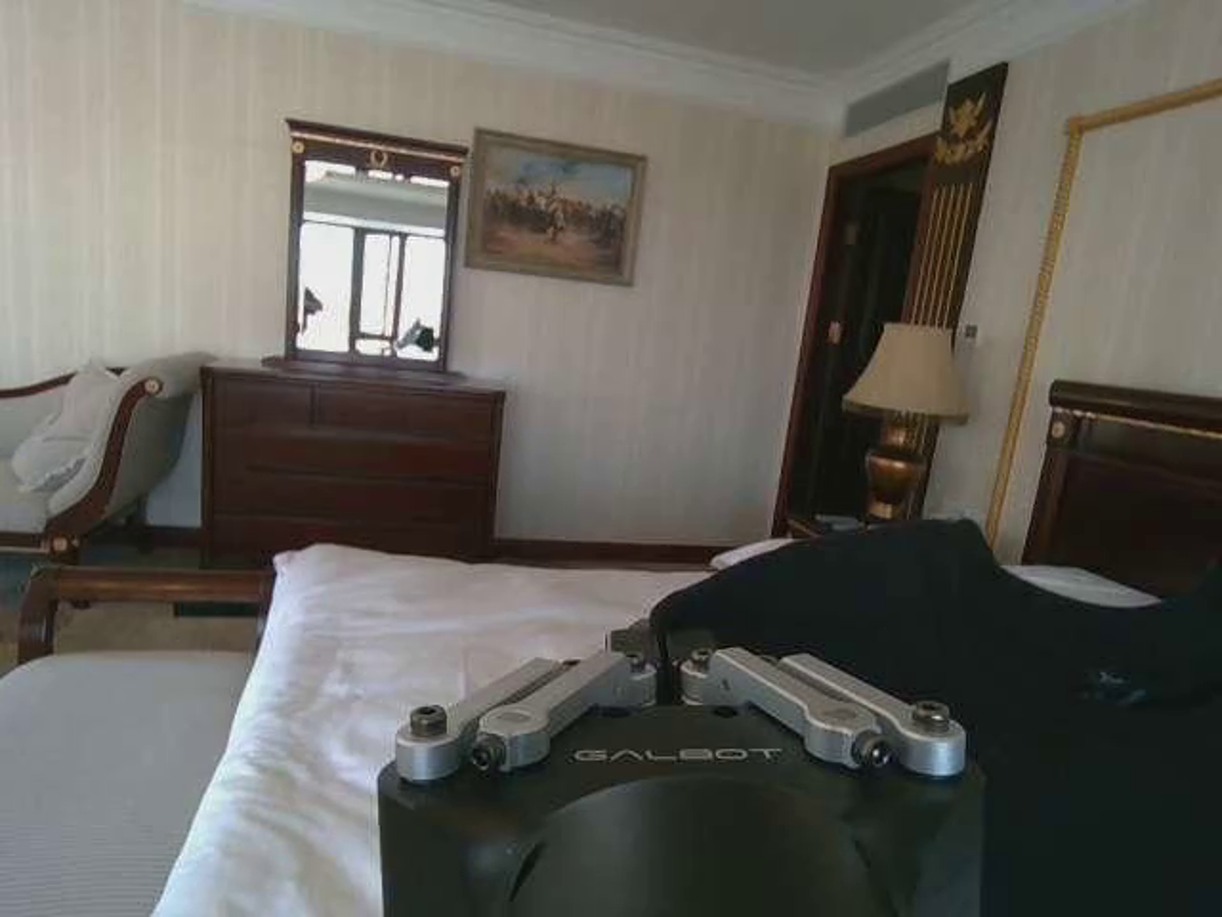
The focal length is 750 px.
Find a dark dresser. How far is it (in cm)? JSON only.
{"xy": [346, 457], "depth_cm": 300.4}
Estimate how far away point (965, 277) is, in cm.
273.2
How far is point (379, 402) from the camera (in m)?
2.996
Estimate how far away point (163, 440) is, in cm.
288.0
